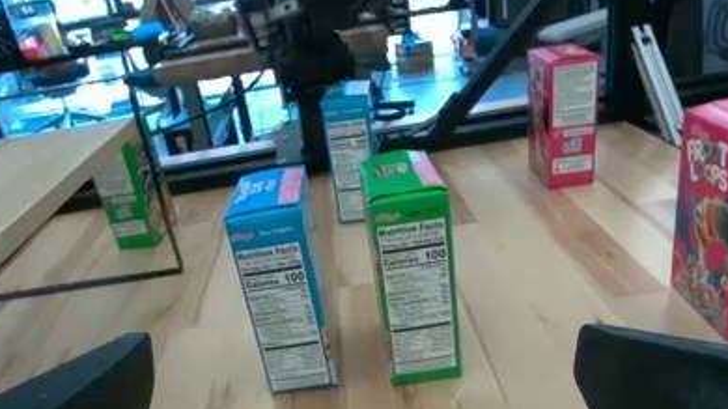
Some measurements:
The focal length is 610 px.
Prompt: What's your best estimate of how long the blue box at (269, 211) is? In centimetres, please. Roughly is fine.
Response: 14 cm.

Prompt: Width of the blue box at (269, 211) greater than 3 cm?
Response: Yes.

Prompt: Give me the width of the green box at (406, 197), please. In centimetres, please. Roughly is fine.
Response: 4 cm.

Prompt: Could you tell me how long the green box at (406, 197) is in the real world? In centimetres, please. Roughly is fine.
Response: 14 cm.

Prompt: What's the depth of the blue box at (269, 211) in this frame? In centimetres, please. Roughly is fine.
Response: 34 cm.

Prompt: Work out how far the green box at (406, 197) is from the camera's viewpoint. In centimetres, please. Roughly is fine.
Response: 33 cm.

